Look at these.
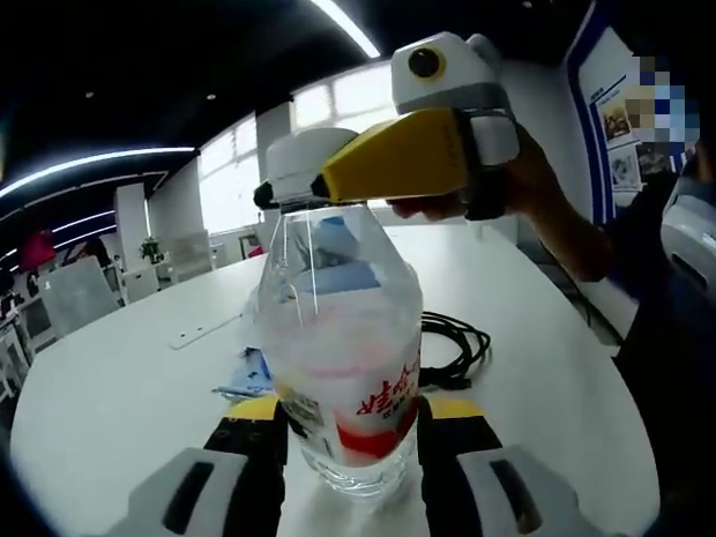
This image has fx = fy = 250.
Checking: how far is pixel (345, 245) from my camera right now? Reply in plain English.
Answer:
Pixel (345, 245) has a depth from the camera of 6.7 cm.
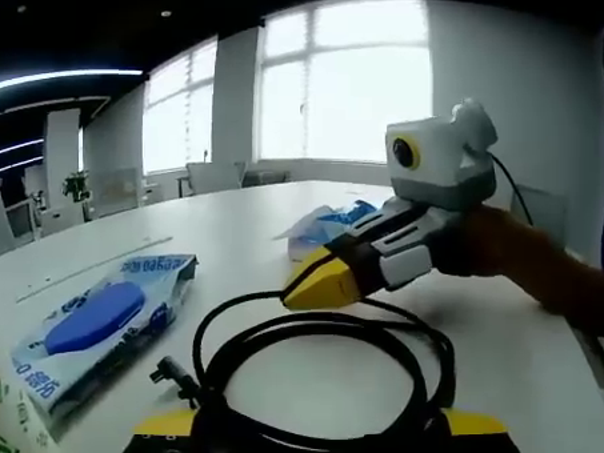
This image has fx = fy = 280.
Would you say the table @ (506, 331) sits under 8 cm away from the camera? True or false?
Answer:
false
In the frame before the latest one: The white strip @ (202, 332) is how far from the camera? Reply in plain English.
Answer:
Along the camera's viewing axis, the white strip @ (202, 332) is 34.8 cm out.
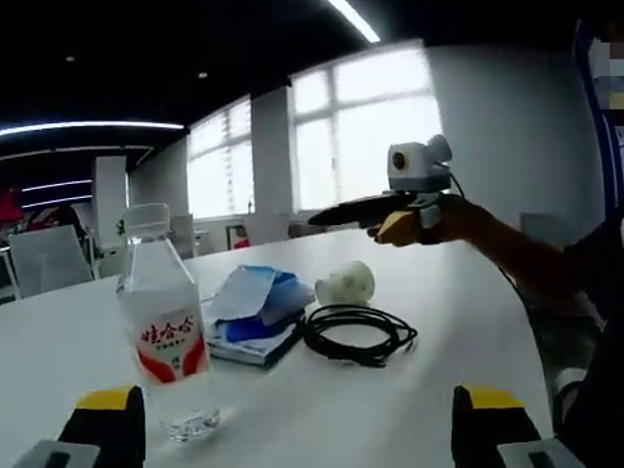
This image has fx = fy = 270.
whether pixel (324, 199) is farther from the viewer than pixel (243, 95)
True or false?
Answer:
false
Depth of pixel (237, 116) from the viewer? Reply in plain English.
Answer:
The camera is separated from pixel (237, 116) by 380.4 cm.
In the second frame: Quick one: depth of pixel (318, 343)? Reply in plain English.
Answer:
The distance between the lens and pixel (318, 343) is 17.3 cm.
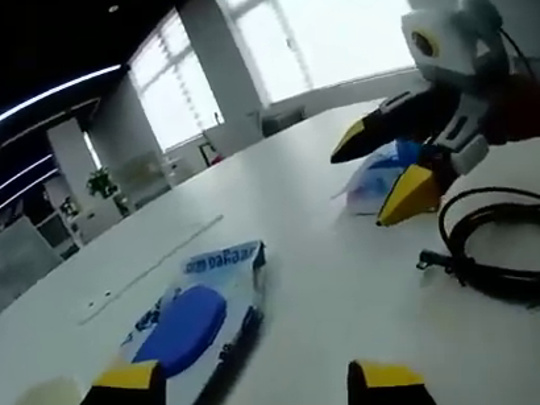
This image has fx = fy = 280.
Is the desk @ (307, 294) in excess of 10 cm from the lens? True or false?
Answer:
true
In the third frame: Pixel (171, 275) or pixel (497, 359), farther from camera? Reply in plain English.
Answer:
Of pixel (171, 275) and pixel (497, 359), the camera is farther from pixel (497, 359).
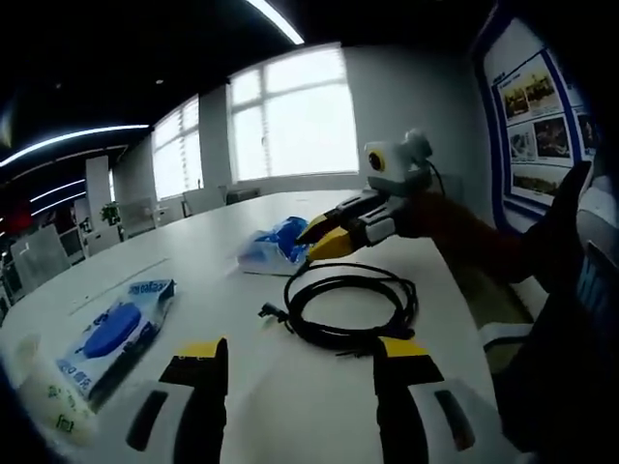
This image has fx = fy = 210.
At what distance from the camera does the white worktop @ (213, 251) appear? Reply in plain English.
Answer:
Seen from the camera, the white worktop @ (213, 251) lies at a depth of 42.1 cm.
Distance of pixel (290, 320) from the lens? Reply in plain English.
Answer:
The camera sees pixel (290, 320) at a depth of 18.2 cm.
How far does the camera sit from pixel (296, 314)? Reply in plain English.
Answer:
Looking through the camera, pixel (296, 314) is about 19.1 cm away.
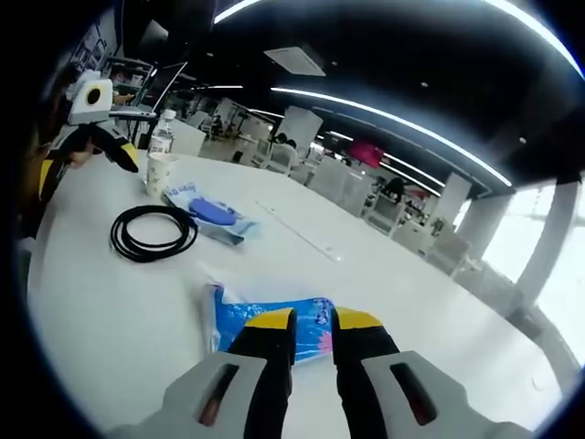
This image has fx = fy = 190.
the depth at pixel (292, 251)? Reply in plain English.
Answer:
The camera is separated from pixel (292, 251) by 39.3 cm.
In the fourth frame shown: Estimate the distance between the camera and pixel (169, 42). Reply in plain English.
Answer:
The image puts pixel (169, 42) at a depth of 327.5 cm.
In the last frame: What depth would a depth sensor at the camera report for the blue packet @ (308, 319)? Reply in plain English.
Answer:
From where the picture was taken, the blue packet @ (308, 319) is about 16.8 cm away.
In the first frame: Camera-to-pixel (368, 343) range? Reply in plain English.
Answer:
Pixel (368, 343) lies at roughly 6.4 cm from the camera.
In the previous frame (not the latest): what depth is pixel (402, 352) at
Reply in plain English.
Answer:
The distance from the camera to pixel (402, 352) is 8.5 cm.
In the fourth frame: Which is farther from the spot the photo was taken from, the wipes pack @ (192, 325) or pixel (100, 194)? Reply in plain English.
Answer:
Seen from the camera, of the wipes pack @ (192, 325) and pixel (100, 194) the further one is pixel (100, 194).
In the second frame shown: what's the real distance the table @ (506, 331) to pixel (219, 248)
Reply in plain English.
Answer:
As the crow flies, the table @ (506, 331) to pixel (219, 248) is 35.6 cm.
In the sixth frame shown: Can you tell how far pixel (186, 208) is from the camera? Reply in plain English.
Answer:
Seen from the camera, pixel (186, 208) lies at a depth of 32.3 cm.
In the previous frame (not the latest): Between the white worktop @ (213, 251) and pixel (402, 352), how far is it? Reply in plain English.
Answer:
Between pixel (402, 352) and the white worktop @ (213, 251), the distance is 42.5 cm.
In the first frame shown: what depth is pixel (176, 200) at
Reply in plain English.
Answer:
From the look of it, pixel (176, 200) is 421.1 cm from the camera.
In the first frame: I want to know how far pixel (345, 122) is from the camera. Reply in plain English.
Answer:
From the look of it, pixel (345, 122) is 251.3 cm from the camera.
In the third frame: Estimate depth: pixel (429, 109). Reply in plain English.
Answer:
The range from the camera to pixel (429, 109) is 226.1 cm.
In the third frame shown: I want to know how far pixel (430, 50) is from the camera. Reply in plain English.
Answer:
Pixel (430, 50) has a depth from the camera of 212.1 cm.
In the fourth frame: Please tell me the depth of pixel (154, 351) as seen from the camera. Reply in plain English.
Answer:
Seen from the camera, pixel (154, 351) lies at a depth of 17.9 cm.
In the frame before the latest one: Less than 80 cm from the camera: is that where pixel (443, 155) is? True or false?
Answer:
false
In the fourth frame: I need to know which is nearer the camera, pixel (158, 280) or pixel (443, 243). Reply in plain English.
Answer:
Of pixel (443, 243) and pixel (158, 280), the one nearer the lens is pixel (443, 243).
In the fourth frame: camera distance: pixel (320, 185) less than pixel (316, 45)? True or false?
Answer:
true
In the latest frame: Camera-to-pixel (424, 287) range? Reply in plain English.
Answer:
The distance from the camera to pixel (424, 287) is 52.5 cm.
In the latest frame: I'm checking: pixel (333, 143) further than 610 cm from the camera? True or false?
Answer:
false
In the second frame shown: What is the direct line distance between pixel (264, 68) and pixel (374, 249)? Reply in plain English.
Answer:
The segment joining pixel (264, 68) and pixel (374, 249) has a length of 320.7 cm.
